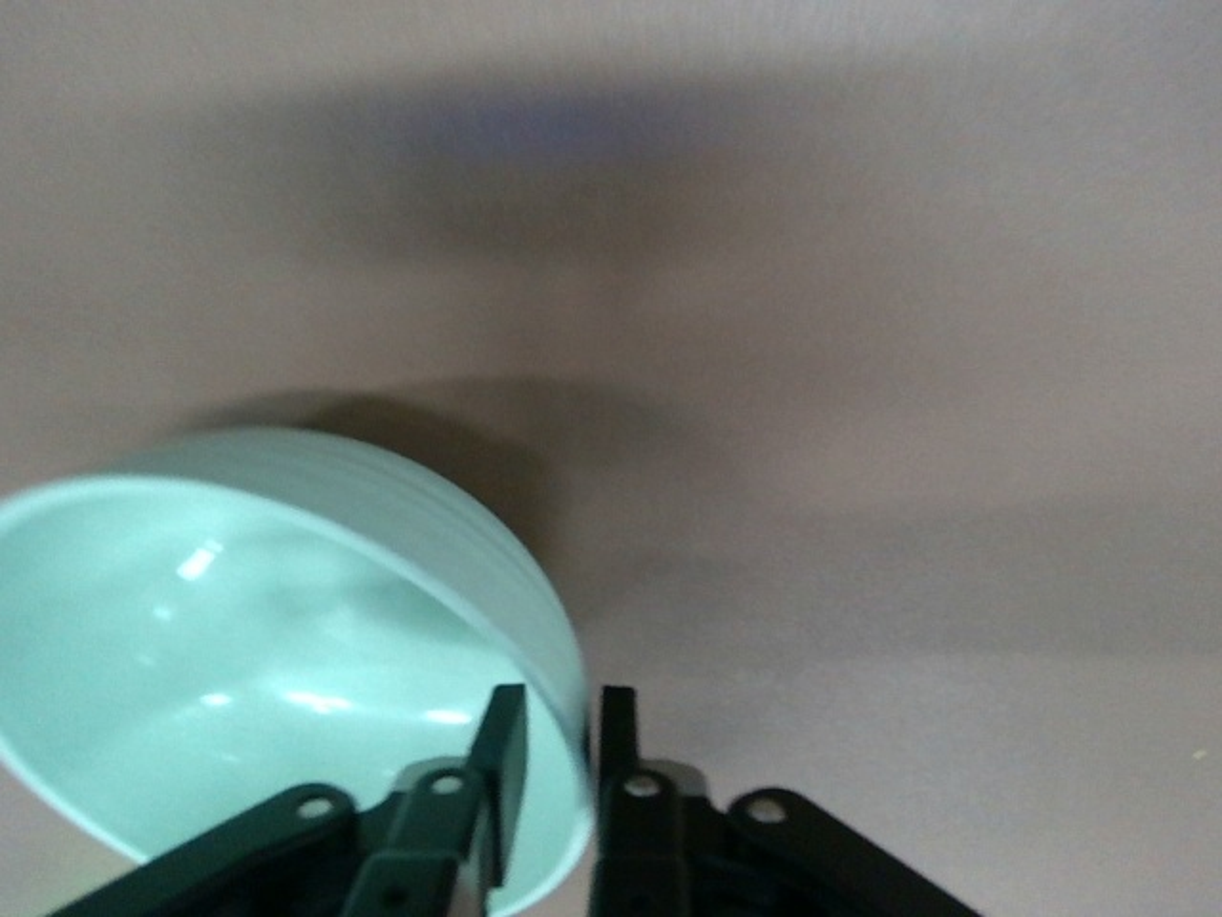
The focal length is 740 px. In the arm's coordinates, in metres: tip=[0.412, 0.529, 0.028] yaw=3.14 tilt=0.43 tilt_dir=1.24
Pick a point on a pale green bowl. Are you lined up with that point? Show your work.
Pale green bowl: at (249, 612)
Going straight down, the gripper lands at: (567, 730)
Gap right in the image ~ -0.086 m
Gap up in the image ~ 0.008 m
Image right, in the arm's axes = (cos(yaw), sin(yaw)) = (cos(3.14), sin(3.14)) = (-1.000, 0.002)
Image up, in the arm's axes = (-sin(yaw), cos(yaw)) = (-0.002, -1.000)
Move = gap right * image right + gap up * image up = -0.086 * (-1.000, 0.002) + 0.008 * (-0.002, -1.000) = (0.086, -0.008) m
Goal = tip + move = (0.412, 0.529) + (0.086, -0.008) = (0.498, 0.521) m
Distance to move = sqrt(0.086**2 + (-0.008)**2) = 0.086 m
Lined up (within 0.02 m)? 0.086 >= 0.02, so no
